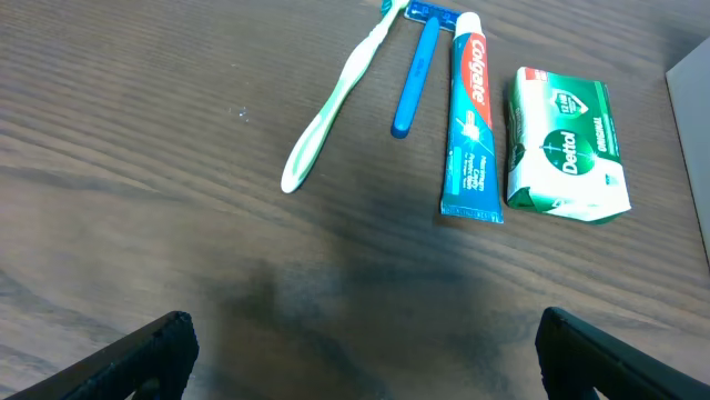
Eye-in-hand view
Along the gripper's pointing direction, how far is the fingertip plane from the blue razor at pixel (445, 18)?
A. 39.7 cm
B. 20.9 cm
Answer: B.
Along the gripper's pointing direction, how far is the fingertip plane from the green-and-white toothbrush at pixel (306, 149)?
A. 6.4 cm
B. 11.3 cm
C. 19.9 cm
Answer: B.
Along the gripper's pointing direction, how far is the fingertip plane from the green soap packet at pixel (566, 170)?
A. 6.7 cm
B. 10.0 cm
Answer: B.
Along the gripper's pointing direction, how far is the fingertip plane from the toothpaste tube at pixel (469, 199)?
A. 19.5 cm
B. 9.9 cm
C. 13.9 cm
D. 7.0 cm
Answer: B.
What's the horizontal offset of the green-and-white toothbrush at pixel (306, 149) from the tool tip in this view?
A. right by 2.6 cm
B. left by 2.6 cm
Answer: B.
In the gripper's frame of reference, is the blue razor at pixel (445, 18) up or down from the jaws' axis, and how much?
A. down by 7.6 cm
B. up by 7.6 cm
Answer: B.
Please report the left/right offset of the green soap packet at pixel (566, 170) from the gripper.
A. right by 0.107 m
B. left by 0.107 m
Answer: A.
